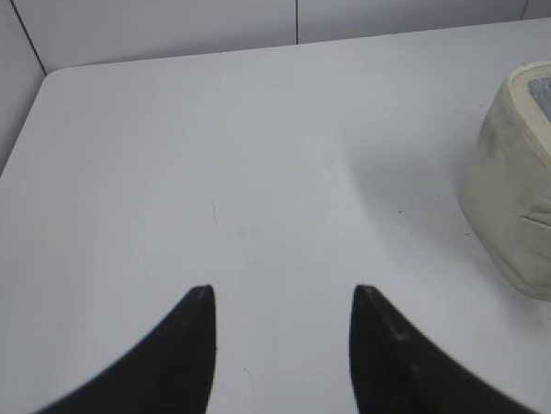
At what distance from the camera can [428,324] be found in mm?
372

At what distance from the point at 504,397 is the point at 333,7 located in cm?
69.7

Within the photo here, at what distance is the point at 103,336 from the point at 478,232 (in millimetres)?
339

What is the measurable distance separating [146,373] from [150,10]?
657mm

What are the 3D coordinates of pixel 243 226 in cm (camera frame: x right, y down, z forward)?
(-3.1, 1.9, 44.9)

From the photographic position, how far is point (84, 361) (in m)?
0.366

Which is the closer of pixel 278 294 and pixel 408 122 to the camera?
pixel 278 294

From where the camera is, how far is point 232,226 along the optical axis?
44.9cm

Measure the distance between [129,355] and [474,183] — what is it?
38.9 cm

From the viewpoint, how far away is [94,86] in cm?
63.5

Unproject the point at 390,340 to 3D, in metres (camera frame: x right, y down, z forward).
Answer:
(0.022, 0.026, 0.090)

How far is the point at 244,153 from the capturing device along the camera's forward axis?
52.3cm

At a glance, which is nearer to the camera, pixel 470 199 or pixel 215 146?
pixel 470 199

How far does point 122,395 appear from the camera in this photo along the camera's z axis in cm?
7.1

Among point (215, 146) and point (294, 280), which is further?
point (215, 146)

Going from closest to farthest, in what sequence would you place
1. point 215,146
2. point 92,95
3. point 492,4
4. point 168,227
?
1. point 168,227
2. point 215,146
3. point 92,95
4. point 492,4

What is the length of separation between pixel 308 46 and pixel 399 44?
0.426ft

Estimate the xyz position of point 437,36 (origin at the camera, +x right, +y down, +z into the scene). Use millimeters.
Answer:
(236, -249, 669)

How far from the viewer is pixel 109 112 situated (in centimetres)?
59.2

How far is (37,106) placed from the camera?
2.001 ft

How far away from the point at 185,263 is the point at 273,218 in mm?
96

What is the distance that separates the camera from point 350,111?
22.15 inches

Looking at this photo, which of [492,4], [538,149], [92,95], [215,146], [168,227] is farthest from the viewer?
[492,4]
